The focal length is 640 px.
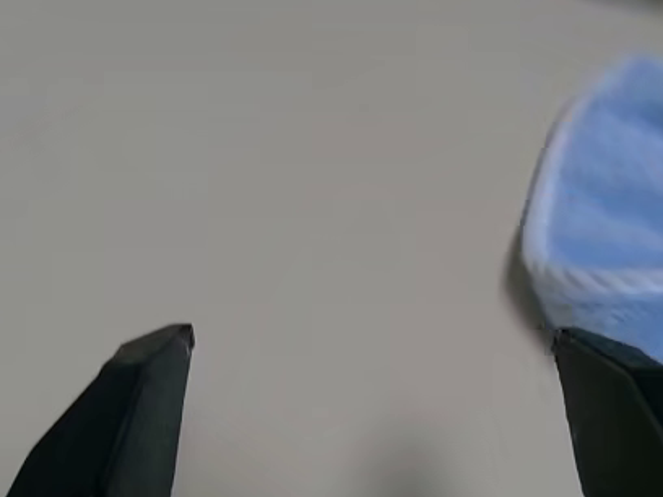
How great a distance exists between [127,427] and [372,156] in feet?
0.762

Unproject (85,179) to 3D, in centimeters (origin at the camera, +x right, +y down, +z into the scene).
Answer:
(-10.8, -3.0, 28.1)

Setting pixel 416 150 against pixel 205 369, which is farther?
pixel 416 150

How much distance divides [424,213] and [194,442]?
0.138 meters

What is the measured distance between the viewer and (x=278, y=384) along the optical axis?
0.706 feet

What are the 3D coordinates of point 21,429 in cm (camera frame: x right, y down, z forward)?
(-9.7, 5.7, 19.6)

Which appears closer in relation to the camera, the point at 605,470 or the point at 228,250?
the point at 605,470

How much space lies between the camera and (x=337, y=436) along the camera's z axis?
0.204m

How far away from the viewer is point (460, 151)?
311 millimetres

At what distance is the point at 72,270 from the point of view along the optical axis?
0.243 m

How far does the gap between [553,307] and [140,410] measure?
174mm

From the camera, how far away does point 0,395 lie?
0.669 feet

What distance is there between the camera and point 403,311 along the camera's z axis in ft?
0.790

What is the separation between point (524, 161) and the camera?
308mm

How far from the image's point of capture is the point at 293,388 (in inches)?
8.44

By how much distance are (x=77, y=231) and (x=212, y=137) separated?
8.1 cm

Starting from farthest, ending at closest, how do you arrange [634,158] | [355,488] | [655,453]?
[634,158], [355,488], [655,453]

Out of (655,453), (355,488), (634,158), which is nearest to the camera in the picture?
(655,453)

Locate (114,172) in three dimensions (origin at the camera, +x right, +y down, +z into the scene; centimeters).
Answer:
(-9.6, -3.3, 28.4)

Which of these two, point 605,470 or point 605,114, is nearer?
point 605,470

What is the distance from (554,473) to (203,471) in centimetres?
11.0

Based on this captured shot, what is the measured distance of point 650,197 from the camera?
28.8cm

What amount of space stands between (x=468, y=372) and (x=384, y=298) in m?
0.042
